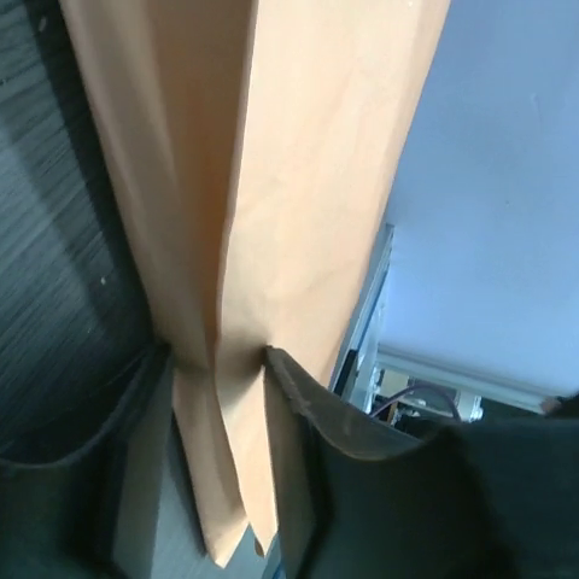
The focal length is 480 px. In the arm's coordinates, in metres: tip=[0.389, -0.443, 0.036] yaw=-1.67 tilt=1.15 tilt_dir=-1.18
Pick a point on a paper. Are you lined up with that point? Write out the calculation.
Paper: pixel (321, 181)
Where the gripper would land, going straight down: (214, 350)
Error right in the picture ≈ 0.051 m
Error up in the picture ≈ 0.045 m
Picture right, in the arm's axes = (cos(yaw), sin(yaw)) = (cos(-1.67), sin(-1.67)) = (-0.099, -0.995)
Picture up, in the arm's axes = (-sin(yaw), cos(yaw)) = (0.995, -0.099)
Move = error right · picture right + error up · picture up = 0.051 · (-0.099, -0.995) + 0.045 · (0.995, -0.099) = (0.040, -0.055) m
Target = tip + move = (0.389, -0.443) + (0.040, -0.055) = (0.429, -0.498) m
Length of the move = √(0.040² + (-0.055)²) = 0.068 m
Lined up (within 0.02 m)? 0.068 ≥ 0.02, so no
